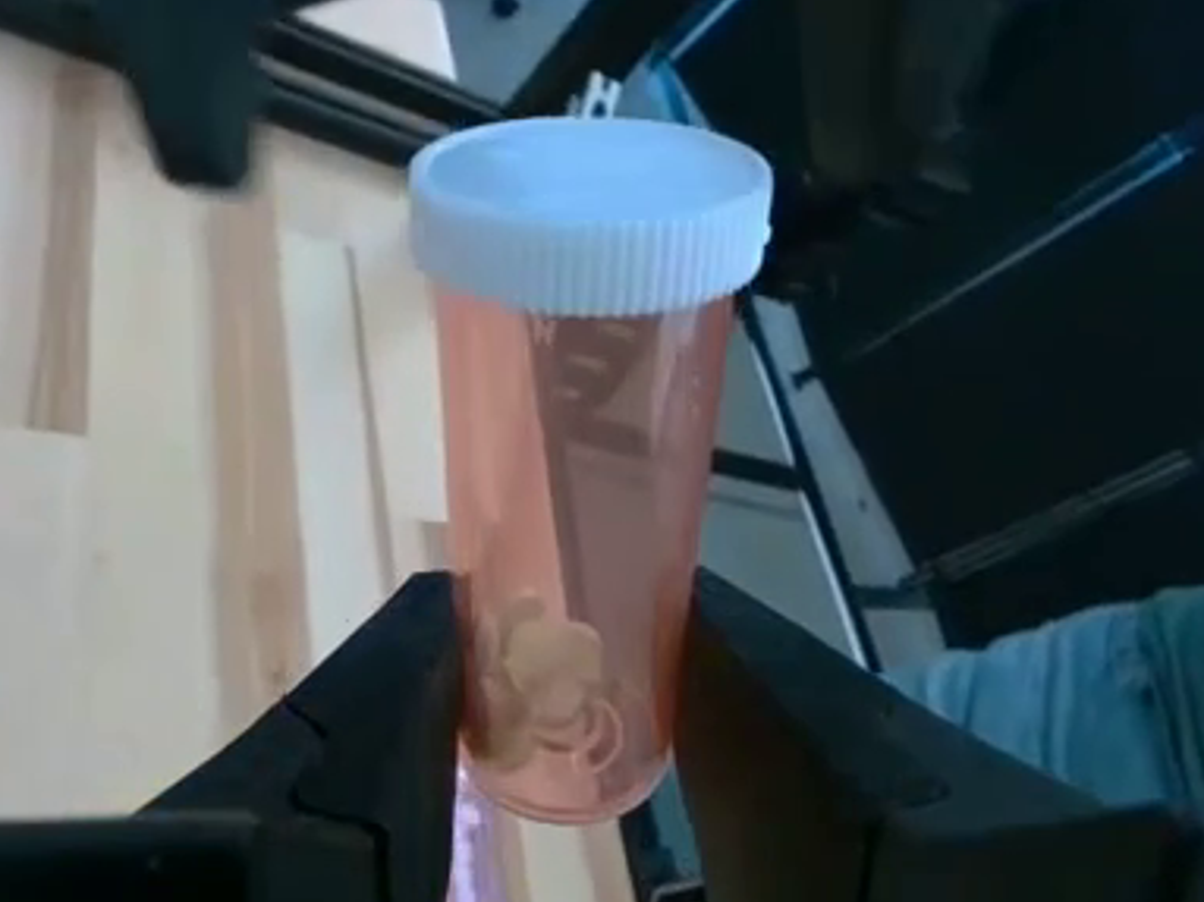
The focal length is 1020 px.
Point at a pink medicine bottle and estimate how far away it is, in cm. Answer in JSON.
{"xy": [592, 218], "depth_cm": 6.9}
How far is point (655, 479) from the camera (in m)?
0.082
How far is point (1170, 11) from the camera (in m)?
1.967
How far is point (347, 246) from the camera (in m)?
0.534
